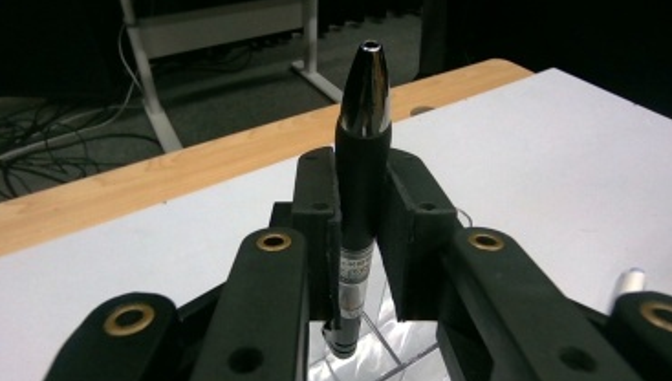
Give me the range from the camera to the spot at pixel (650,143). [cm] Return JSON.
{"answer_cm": 47.6}
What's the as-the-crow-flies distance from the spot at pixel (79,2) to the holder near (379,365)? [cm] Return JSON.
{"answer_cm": 169.6}
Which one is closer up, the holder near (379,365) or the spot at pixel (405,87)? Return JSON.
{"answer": "holder near (379,365)"}
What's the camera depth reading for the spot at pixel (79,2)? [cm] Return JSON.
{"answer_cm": 138.5}
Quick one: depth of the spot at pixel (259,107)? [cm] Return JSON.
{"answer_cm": 178.5}
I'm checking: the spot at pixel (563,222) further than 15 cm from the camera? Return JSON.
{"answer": true}
